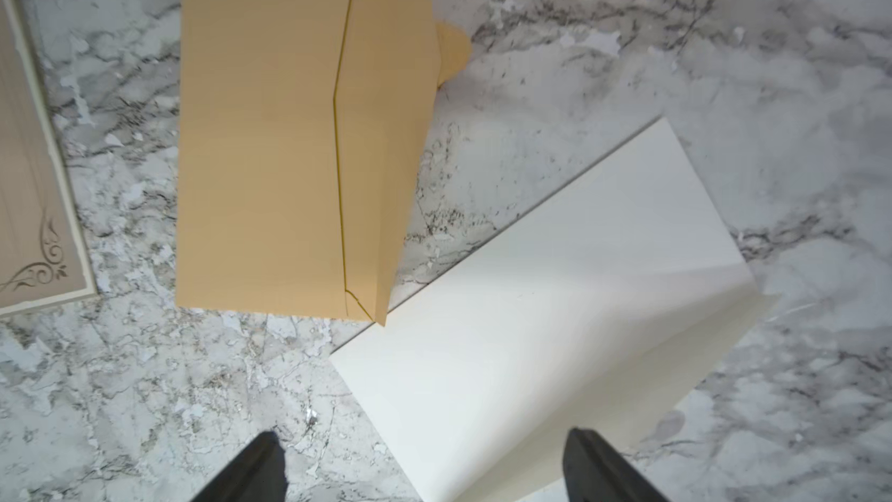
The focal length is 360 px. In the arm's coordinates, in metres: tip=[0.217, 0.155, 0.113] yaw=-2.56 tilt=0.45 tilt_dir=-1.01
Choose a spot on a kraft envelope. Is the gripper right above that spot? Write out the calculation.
Kraft envelope: pixel (263, 128)
Where the gripper would land: (417, 346)
Offset right in the image ≈ -0.083 m
Offset up in the image ≈ 0.111 m
Image right, in the arm's axes = (cos(yaw), sin(yaw)) = (cos(-2.56), sin(-2.56)) = (-0.836, -0.549)
Image up, in the arm's axes = (-sin(yaw), cos(yaw)) = (0.549, -0.836)
Move = offset right * image right + offset up * image up = -0.083 * (-0.836, -0.549) + 0.111 * (0.549, -0.836) = (0.130, -0.047) m
Target = tip + move = (0.217, 0.155) + (0.130, -0.047) = (0.347, 0.108) m
Distance to move = sqrt(0.130^2 + (-0.047)^2) = 0.138 m
Lined up (within 0.02 m)? 0.138 >= 0.02, so no
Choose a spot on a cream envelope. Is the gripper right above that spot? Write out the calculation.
Cream envelope: pixel (540, 321)
Where the gripper would land: (417, 346)
Offset right in the image ≈ 0.070 m
Offset up in the image ≈ 0.013 m
Image right, in the arm's axes = (cos(yaw), sin(yaw)) = (cos(-2.56), sin(-2.56)) = (-0.836, -0.549)
Image up, in the arm's axes = (-sin(yaw), cos(yaw)) = (0.549, -0.836)
Move = offset right * image right + offset up * image up = 0.070 * (-0.836, -0.549) + 0.013 * (0.549, -0.836) = (-0.051, -0.049) m
Target = tip + move = (0.217, 0.155) + (-0.051, -0.049) = (0.166, 0.106) m
Distance to move = sqrt((-0.051)^2 + (-0.049)^2) = 0.071 m
Lined up (within 0.02 m)? 0.071 >= 0.02, so no
